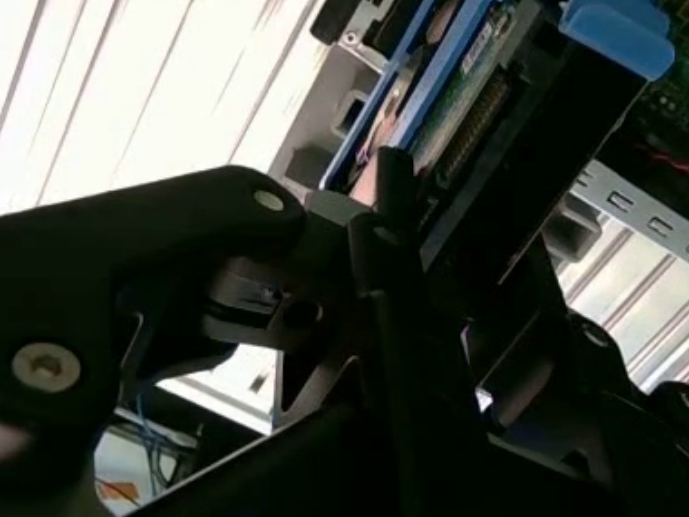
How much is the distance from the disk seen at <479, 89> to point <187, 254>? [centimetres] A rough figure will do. approximately 7 centimetres
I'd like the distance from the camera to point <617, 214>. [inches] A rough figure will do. approximately 12 inches
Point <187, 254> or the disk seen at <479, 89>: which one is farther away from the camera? the disk seen at <479, 89>
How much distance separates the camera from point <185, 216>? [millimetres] approximately 99 millimetres
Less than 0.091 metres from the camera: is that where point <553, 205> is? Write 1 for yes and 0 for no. 0
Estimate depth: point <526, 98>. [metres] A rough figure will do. approximately 0.12 metres
